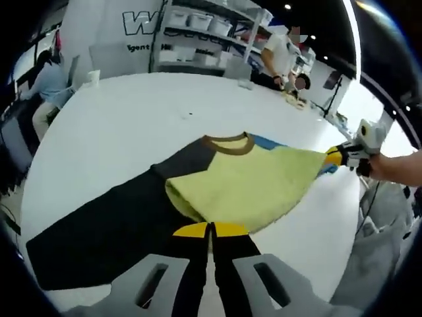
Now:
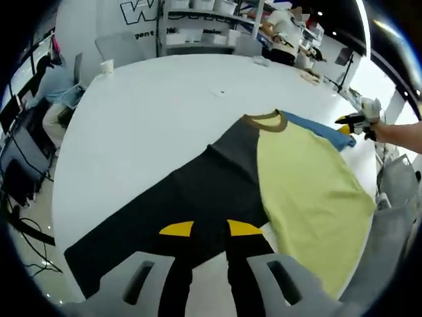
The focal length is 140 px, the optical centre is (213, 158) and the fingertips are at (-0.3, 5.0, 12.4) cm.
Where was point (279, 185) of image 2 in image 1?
[228, 207]
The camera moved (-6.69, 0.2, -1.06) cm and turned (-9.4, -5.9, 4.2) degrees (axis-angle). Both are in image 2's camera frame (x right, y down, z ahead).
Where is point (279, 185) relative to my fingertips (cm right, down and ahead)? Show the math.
Match in image 1: (228, 207)
Lens distortion: too large to triangulate
Depth ≈ 20.8 cm
Right of the camera ≈ 10.8 cm
Down from the camera ≈ 4.5 cm
From the fingertips = (right, down, depth) − fingertips = (10.8, 4.5, 20.8) − (-0.3, 5.0, 12.4) = (11.1, -0.5, 8.4) cm
If I closed now, would that point be between the fingertips? no
